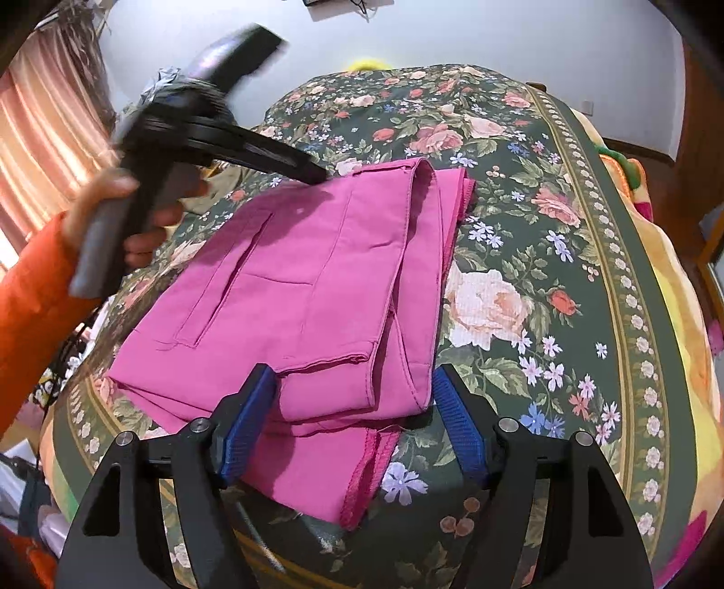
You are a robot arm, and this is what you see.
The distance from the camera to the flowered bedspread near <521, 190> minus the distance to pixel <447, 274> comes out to 0.05m.
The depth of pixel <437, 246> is 0.16m.
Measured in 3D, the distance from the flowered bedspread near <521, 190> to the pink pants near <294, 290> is 0.22m.
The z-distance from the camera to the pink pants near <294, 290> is 0.15m.
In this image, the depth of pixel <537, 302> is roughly 0.14m.
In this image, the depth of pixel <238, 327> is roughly 0.14m.
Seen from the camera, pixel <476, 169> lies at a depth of 0.23m.
